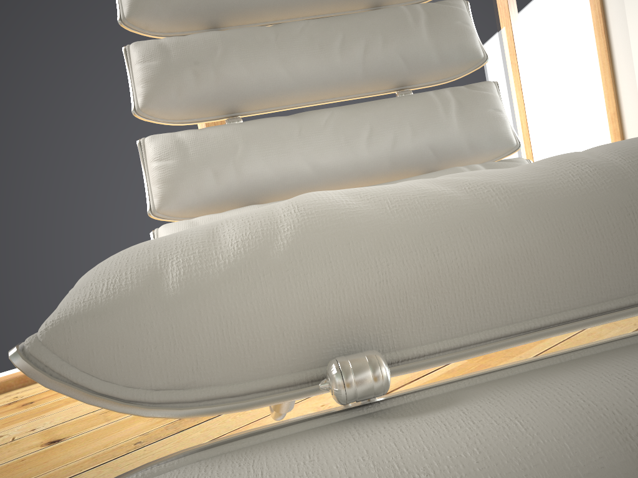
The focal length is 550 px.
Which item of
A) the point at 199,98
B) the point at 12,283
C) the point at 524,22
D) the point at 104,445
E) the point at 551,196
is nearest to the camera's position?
the point at 551,196

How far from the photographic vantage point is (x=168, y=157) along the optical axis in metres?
0.76

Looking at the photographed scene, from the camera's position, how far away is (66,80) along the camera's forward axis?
1718 millimetres

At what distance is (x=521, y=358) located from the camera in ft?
3.57

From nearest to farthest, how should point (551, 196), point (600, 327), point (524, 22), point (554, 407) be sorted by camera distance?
point (554, 407), point (551, 196), point (600, 327), point (524, 22)

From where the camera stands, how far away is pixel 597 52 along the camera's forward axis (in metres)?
3.52

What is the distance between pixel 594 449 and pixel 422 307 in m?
0.09

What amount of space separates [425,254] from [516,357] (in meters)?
0.93

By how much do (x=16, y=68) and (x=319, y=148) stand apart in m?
1.30

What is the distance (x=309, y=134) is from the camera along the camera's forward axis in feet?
2.56

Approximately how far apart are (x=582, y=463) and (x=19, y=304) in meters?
1.72

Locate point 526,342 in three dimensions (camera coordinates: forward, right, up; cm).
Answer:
(27, 10, -6)

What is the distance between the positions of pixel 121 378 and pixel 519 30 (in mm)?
3237

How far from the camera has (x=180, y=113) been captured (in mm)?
827

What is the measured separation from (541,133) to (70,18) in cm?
247

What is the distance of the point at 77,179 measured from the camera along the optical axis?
5.64 feet

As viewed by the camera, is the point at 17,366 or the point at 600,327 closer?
the point at 17,366

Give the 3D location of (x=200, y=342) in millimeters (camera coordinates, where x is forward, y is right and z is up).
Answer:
(246, -53, -54)

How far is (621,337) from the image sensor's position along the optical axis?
0.27m

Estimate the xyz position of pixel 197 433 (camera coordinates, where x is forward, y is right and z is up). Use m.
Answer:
(1.01, -0.22, -0.39)

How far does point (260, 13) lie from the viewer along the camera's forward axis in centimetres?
90

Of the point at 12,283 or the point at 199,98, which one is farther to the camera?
the point at 12,283
